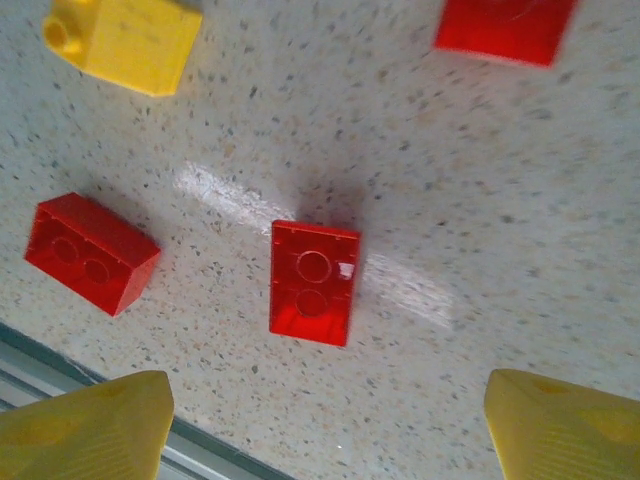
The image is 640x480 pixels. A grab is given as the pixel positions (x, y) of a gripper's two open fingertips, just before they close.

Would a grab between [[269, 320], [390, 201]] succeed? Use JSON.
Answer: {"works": true}

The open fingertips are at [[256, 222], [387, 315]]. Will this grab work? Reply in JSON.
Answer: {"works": true}

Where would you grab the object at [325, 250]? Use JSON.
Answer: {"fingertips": [[259, 257], [386, 276]]}

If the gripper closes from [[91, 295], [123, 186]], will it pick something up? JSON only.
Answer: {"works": true}

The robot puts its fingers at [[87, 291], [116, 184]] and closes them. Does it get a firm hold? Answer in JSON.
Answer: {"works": true}

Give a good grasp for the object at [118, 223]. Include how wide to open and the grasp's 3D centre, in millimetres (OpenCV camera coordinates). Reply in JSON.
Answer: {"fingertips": [[53, 281], [122, 169]], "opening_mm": 82, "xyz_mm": [-110, -6, 180]}

